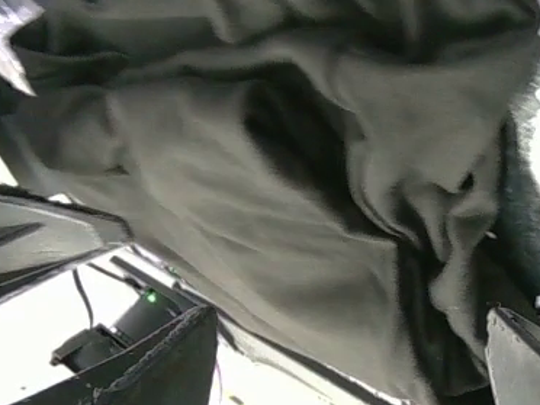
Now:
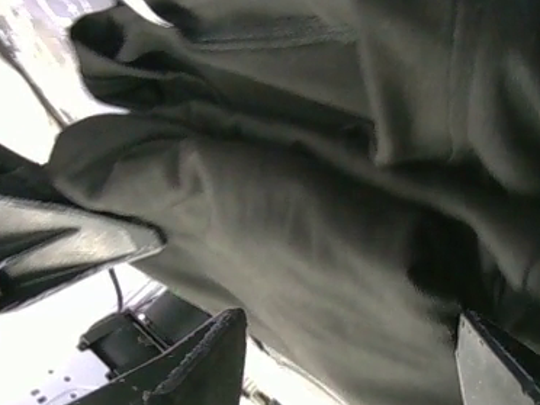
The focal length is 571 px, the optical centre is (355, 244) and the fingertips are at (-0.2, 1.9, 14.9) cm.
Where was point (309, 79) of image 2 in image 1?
out of view
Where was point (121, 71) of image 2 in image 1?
[55, 63]
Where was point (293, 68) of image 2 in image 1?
out of view
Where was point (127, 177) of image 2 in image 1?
[72, 138]
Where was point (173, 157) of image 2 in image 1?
[102, 108]
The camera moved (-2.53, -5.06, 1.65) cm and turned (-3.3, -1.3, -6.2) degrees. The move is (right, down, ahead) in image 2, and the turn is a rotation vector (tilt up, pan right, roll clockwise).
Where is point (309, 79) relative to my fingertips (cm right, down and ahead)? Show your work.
In image 1: out of view, so can't triangulate
Estimated depth ~ 15.2 cm
Right of the camera = (x - centre x) * depth / focal length = (309 - 355) * 15.2 / 571 = -1.2 cm
Down from the camera = (y - centre y) * depth / focal length = (79 - 244) * 15.2 / 571 = -4.4 cm
Offset = (right, down, depth) - fingertips = (-1.2, -4.4, 15.2) - (-0.2, 1.9, 14.9) = (-1.0, -6.3, 0.3) cm
If I closed now, would that point be between the fingertips? no
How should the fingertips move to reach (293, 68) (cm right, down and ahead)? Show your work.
In image 1: out of view, so can't triangulate
Estimated depth ~ 15.4 cm
Right of the camera = (x - centre x) * depth / focal length = (293 - 355) * 15.4 / 571 = -1.7 cm
Down from the camera = (y - centre y) * depth / focal length = (68 - 244) * 15.4 / 571 = -4.7 cm
Offset = (right, down, depth) - fingertips = (-1.7, -4.7, 15.4) - (-0.2, 1.9, 14.9) = (-1.5, -6.6, 0.5) cm
If I closed now, would that point be between the fingertips? no
